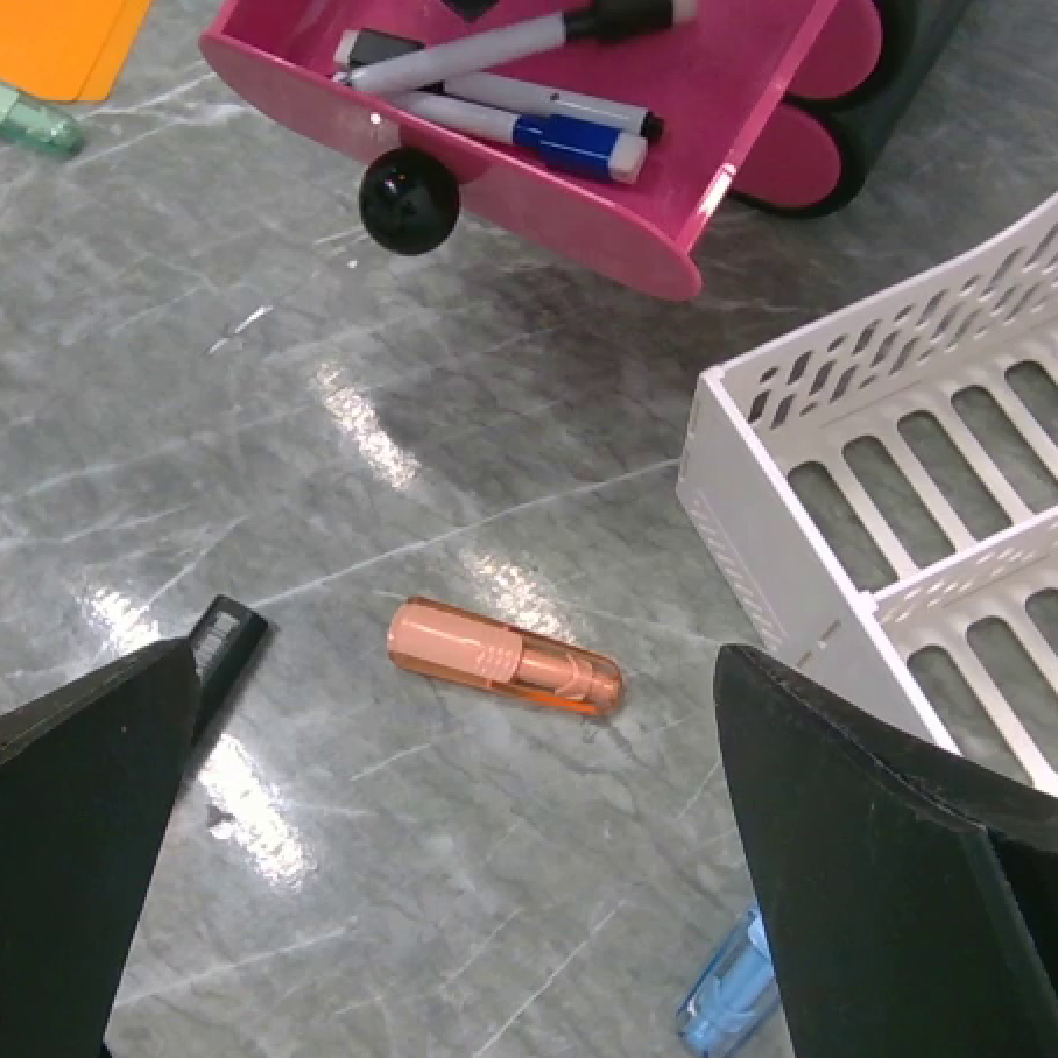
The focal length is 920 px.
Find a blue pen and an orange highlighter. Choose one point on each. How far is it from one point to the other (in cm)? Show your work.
Blue pen: at (735, 993), depth: about 28.3 cm
Orange highlighter: at (450, 644), depth: about 33.0 cm
Difference across the image: about 13.8 cm
Depth difference = 33.0 - 28.3 = 4.7 cm
Distance = sqrt(difference across the image^2 + depth difference^2) = sqrt(13.8^2 + 4.7^2) = 14.6 cm
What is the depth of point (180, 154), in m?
0.445
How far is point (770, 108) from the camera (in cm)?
23.8
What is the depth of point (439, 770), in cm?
32.9
